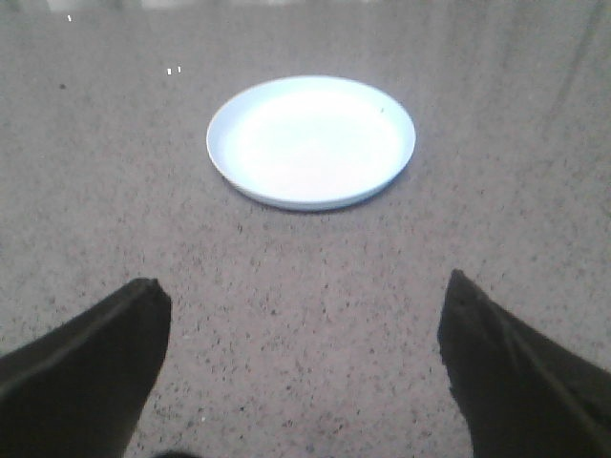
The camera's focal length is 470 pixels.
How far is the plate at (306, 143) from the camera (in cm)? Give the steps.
Physical span ≈ 18.0 cm
Edges: (207, 143), (414, 143)
Span in the image = 414 - 207 = 207 px
Depth = focal length · physical span / span in the image = 470 · 18.0 / 207 = 40.9 cm
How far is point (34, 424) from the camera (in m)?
0.069
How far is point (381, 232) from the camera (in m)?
0.357
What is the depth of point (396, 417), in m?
0.261
